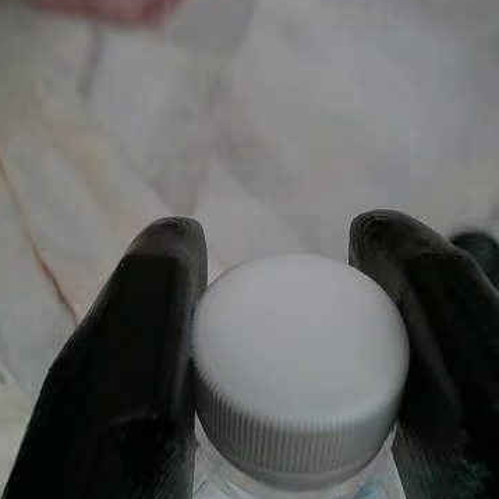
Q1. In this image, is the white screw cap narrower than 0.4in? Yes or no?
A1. No.

